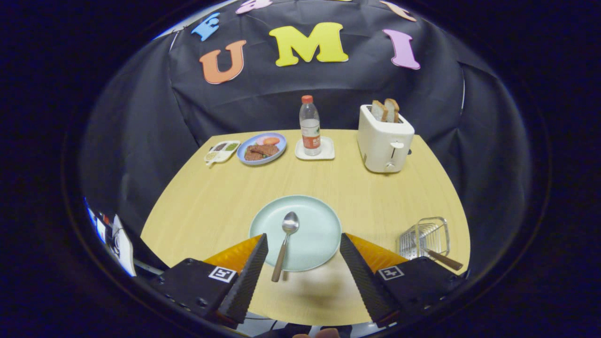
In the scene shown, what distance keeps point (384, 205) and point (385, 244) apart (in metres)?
0.12

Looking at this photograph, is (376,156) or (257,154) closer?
(376,156)

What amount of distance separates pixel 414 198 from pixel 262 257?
41.7 cm

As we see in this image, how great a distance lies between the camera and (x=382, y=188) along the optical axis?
0.39 metres

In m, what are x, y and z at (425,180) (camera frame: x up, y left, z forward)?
(-0.029, -0.392, 0.377)

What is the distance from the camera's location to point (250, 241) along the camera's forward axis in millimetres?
117

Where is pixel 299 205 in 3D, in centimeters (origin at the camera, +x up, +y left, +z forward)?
(-9.3, 1.4, 36.5)

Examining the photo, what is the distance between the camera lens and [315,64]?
1.706 ft

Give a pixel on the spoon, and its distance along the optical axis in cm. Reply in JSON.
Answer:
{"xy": [285, 244], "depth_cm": 28.1}

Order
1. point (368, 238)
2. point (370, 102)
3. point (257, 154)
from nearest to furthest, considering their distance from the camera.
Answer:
point (368, 238)
point (257, 154)
point (370, 102)

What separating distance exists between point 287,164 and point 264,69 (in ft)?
1.86

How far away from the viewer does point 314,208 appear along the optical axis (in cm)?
35.3

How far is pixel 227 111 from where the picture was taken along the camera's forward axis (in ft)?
2.40

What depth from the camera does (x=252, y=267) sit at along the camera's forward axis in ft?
0.27

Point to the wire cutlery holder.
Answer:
(425,237)

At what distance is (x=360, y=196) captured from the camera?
14.87 inches

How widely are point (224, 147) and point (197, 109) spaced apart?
18.58 inches

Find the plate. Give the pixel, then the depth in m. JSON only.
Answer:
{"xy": [319, 225], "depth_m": 0.321}

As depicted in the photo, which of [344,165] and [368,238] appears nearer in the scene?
[368,238]

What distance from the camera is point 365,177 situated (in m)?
0.43
